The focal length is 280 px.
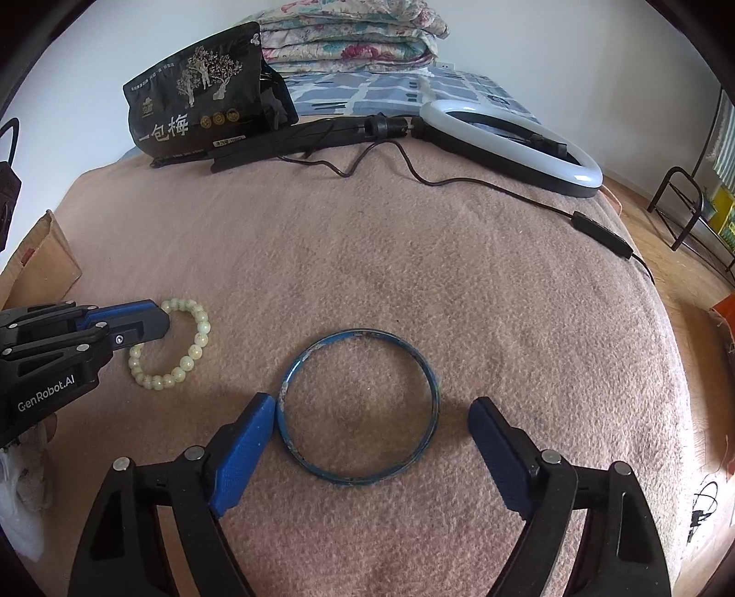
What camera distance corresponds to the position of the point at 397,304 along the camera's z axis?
14.4 centimetres

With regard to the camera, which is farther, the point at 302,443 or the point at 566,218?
the point at 566,218

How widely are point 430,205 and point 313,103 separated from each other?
1.355ft

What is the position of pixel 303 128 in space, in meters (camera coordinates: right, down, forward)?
(-0.066, -0.189, 0.229)

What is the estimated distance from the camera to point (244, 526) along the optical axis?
85 millimetres

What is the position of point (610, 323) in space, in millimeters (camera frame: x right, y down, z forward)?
(160, 3, 137)

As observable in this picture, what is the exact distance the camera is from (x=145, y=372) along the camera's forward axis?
0.394 ft

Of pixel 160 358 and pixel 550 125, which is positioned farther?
pixel 550 125

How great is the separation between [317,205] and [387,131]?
0.143m

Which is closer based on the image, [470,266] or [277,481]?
[277,481]

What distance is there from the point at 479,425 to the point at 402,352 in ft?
0.160

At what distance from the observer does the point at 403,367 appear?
4.92 inches

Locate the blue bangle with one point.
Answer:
[429, 376]

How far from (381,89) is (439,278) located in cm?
58.4

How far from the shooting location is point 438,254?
0.165 meters

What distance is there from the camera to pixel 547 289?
0.151 m

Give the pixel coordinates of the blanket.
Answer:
(413, 256)

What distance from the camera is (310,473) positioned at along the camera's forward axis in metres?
0.099

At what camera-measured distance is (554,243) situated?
0.578 ft
